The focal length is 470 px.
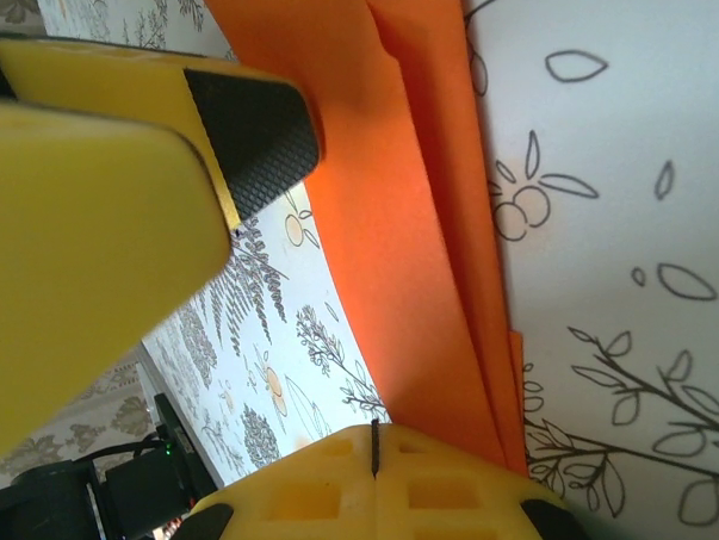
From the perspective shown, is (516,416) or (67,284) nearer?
(67,284)

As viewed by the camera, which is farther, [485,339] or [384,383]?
[384,383]

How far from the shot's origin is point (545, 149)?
0.167ft

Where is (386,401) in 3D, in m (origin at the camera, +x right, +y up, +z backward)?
(0.005, -0.025, -0.089)

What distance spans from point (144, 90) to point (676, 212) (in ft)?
0.260

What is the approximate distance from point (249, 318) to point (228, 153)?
88 millimetres

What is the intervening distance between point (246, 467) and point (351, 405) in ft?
0.506

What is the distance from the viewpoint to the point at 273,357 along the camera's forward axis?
150 mm

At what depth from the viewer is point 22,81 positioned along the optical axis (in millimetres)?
85

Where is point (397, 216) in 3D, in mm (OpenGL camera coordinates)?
(6, 8, -70)

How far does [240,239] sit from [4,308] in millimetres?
109

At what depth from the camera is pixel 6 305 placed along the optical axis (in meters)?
0.038

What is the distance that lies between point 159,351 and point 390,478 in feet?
1.270

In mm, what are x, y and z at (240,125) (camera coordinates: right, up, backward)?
(-20, 25, -80)

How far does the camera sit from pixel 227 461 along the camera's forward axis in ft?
0.913

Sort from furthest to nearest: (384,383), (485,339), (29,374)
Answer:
(384,383)
(485,339)
(29,374)

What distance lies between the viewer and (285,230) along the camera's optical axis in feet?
0.379

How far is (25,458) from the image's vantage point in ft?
2.073

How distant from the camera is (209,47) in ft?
0.407

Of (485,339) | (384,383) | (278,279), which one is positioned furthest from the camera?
(278,279)

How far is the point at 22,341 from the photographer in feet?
0.128

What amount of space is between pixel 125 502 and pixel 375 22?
0.429m

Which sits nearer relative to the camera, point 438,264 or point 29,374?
point 29,374
